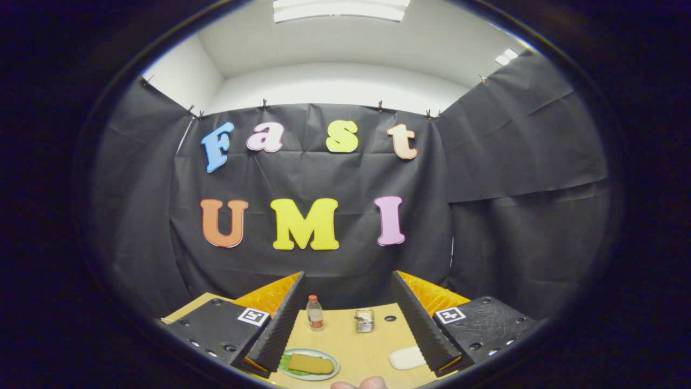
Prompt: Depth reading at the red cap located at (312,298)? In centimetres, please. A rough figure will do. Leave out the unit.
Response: 52

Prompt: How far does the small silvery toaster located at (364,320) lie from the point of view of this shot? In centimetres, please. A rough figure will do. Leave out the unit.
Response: 53

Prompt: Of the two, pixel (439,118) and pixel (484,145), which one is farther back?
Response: pixel (439,118)

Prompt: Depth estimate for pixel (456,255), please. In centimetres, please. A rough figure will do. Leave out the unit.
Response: 89

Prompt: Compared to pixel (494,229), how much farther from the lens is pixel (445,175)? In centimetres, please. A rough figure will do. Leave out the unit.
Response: 36

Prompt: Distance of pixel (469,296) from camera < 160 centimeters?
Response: yes

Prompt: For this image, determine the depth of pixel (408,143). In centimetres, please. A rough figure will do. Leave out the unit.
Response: 104

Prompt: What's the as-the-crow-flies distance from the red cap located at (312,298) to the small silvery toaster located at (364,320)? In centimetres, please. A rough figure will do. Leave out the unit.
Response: 25

